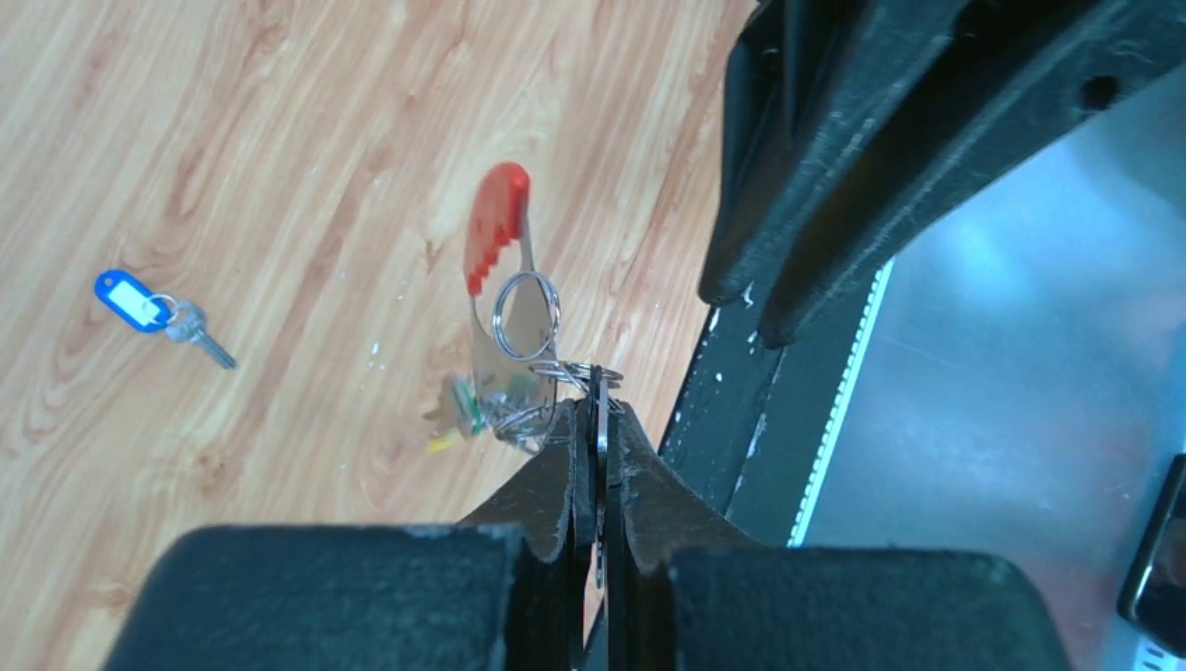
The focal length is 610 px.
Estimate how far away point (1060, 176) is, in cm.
54.5
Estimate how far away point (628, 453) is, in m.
0.11
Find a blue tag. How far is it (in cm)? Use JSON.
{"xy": [120, 292], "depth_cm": 37.2}
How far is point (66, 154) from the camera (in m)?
0.38
